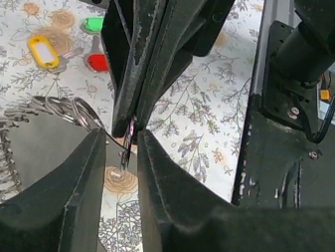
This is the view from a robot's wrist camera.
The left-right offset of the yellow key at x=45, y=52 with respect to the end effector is 3.3 in to the left.
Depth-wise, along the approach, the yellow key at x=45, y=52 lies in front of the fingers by 8.3 in.
